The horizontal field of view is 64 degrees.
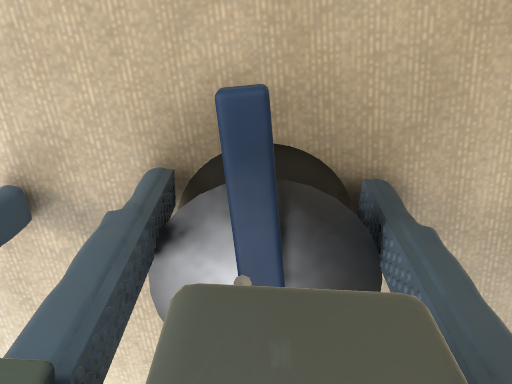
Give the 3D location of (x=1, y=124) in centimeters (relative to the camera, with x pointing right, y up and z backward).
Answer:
(-10.2, 2.7, -16.4)

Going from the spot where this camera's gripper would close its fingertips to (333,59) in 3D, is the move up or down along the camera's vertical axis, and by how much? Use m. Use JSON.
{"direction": "up", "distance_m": 0.049}

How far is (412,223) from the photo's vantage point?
0.13m

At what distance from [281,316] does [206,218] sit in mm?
86

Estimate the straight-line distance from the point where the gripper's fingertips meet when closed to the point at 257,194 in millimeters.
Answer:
55

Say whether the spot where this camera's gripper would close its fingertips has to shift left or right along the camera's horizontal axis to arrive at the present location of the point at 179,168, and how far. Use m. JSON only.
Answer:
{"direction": "left", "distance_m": 0.036}

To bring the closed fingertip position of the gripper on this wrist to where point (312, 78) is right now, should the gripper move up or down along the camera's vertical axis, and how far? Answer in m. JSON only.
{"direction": "up", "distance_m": 0.043}

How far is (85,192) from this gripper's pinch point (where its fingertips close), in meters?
0.08

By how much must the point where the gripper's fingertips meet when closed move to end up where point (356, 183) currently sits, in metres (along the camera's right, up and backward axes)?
(0.037, 0.004, -0.002)

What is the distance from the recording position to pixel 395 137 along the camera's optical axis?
16.2cm

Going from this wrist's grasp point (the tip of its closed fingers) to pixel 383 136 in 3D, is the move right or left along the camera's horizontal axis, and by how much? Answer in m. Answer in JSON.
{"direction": "right", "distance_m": 0.046}

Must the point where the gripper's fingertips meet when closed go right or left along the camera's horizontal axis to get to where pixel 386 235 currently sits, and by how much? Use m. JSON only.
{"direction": "right", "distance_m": 0.038}

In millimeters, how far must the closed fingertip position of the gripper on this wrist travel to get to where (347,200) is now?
34

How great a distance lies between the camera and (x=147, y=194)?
0.464 feet

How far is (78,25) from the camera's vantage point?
5.86 inches

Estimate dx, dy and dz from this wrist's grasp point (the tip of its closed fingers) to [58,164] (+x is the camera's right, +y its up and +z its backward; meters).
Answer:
(-0.087, 0.011, -0.002)

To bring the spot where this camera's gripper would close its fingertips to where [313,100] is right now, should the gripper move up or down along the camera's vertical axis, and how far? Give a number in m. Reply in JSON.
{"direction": "up", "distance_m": 0.035}

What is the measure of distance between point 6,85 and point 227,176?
10.6 cm

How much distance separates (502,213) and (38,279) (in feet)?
0.69

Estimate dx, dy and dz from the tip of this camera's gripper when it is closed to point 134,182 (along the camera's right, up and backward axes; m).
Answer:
(-0.056, 0.004, -0.004)
